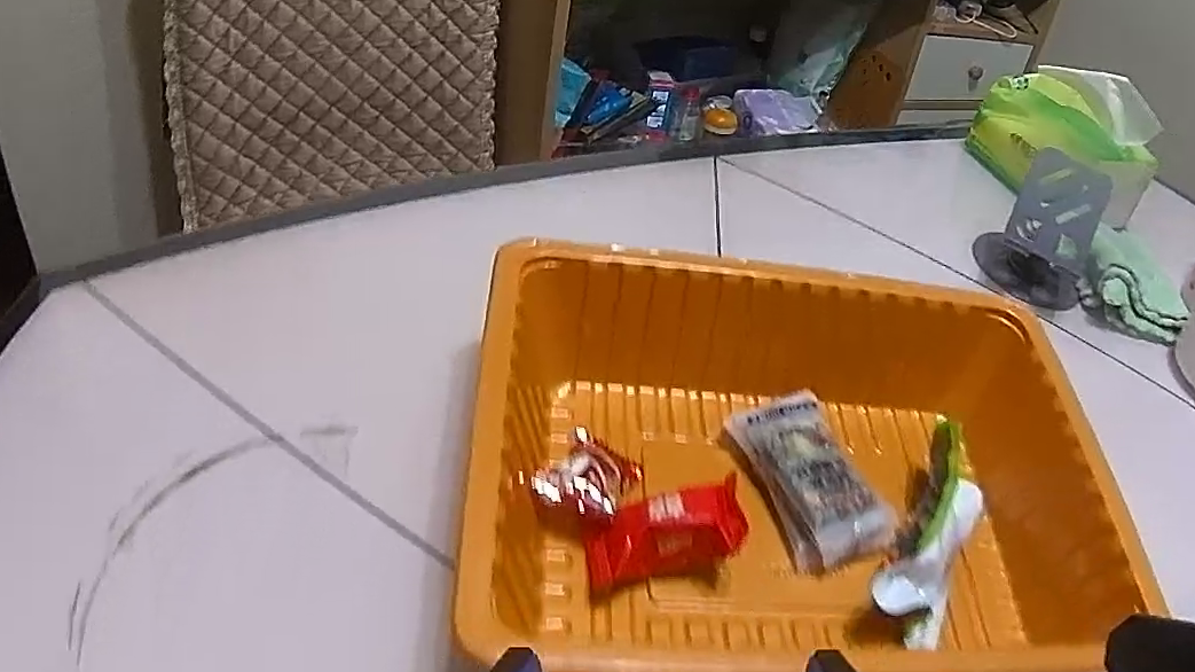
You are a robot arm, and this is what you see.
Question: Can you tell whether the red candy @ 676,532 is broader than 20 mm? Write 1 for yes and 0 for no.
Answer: 1

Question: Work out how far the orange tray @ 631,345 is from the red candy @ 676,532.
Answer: From the orange tray @ 631,345 to the red candy @ 676,532 it is 115 mm.

